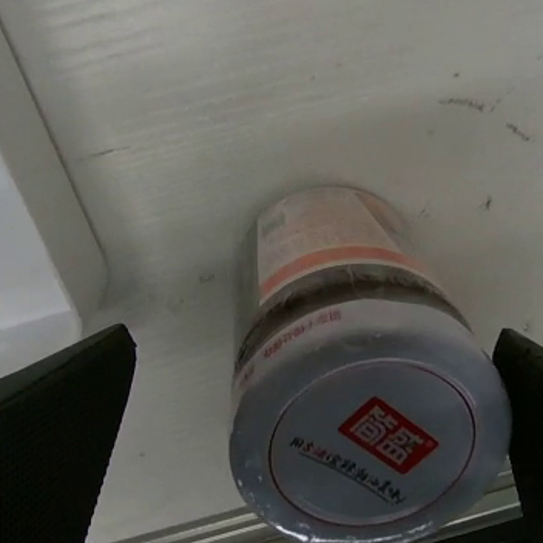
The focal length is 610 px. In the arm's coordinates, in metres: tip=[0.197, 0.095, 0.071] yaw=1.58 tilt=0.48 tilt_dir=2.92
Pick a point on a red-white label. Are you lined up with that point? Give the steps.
Red-white label: at (377, 428)
Spot straight below the gripper: (312, 343)
Gap right in the image ≈ 0.009 m
Gap up in the image ≈ 0.004 m
Image right, in the arm's axes = (cos(yaw), sin(yaw)) = (cos(1.58), sin(1.58)) = (-0.009, 1.000)
Image up, in the arm's axes = (-sin(yaw), cos(yaw)) = (-1.000, -0.009)
Move = gap right × image right + gap up × image up = 0.009 × (-0.009, 1.000) + 0.004 × (-1.000, -0.009) = (-0.004, 0.009) m
New position = tip + move = (0.197, 0.095) + (-0.004, 0.009) = (0.193, 0.104) m
Distance to move = √((-0.004)² + 0.009²) = 0.010 m
Lined up (within 0.02 m)? 0.010 < 0.02, so yes
